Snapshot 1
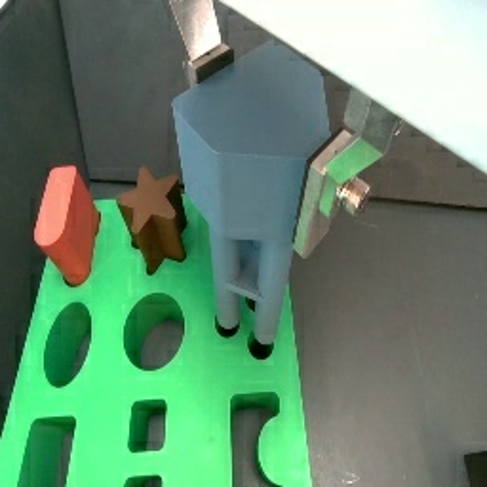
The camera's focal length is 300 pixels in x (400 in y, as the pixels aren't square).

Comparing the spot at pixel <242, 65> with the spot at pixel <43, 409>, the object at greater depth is the spot at pixel <43, 409>.
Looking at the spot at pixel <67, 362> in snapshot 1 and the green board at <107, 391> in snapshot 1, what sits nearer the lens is the green board at <107, 391> in snapshot 1.
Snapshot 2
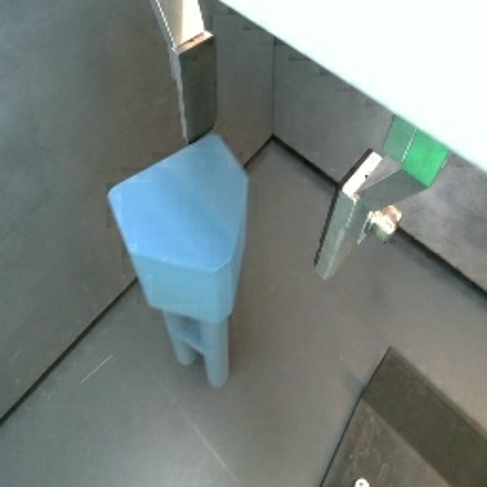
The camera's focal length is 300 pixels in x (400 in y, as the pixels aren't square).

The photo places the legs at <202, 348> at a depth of 207 mm.
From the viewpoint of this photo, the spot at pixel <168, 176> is 150 mm away.
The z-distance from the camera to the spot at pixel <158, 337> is 269 mm.
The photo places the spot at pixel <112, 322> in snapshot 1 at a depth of 259 mm.
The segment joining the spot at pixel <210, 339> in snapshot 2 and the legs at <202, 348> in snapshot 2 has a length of 17 mm.
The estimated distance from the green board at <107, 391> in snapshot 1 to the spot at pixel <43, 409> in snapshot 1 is 50 mm.
